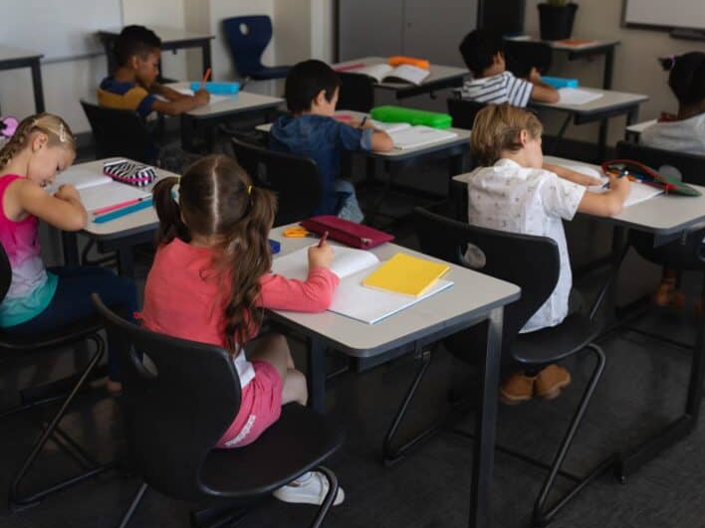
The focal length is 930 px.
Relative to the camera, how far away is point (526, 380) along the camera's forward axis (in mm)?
3209

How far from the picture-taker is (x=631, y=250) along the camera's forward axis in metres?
4.75

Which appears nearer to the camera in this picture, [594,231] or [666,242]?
[666,242]

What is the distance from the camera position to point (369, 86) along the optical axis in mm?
4952

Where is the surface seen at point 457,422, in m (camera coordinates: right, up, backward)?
(0.34, -0.52, -3.07)

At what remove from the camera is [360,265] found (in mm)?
2270

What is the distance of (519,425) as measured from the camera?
3.07 meters

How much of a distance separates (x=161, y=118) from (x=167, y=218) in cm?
296

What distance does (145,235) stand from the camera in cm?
276

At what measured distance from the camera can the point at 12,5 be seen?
6.23 m

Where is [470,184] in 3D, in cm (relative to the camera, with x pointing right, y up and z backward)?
(34, 23, -271)

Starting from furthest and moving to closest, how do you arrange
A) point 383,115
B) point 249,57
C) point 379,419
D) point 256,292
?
point 249,57 → point 383,115 → point 379,419 → point 256,292

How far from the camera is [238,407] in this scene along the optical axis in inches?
69.3

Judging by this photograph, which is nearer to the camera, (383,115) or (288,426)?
(288,426)

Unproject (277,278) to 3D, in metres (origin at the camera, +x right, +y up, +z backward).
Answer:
(-0.16, -0.03, -2.01)

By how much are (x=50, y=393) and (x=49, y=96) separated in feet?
13.1

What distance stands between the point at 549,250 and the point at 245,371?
2.58 feet

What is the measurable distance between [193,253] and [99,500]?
1.04m

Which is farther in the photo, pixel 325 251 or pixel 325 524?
pixel 325 524

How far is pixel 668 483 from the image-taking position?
2.75 metres

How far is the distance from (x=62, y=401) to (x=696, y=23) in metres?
4.67

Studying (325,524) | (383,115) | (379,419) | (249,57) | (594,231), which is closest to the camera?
(325,524)

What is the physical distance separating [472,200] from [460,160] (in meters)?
1.32
